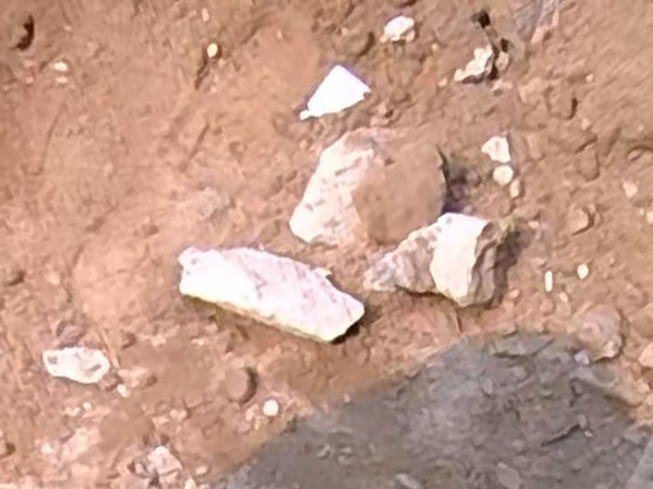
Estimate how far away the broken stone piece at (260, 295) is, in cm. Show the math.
Edge pixels: (179, 256), (360, 320)
Actual size ≈ 13.2 cm
Size in pixels = √((360 - 179)² + (320 - 256)²) = 192 px
Focal length ≈ 990 px
Depth = focal length · actual size / size in pixels = 990 · 13.2 / 192 = 68.1 cm
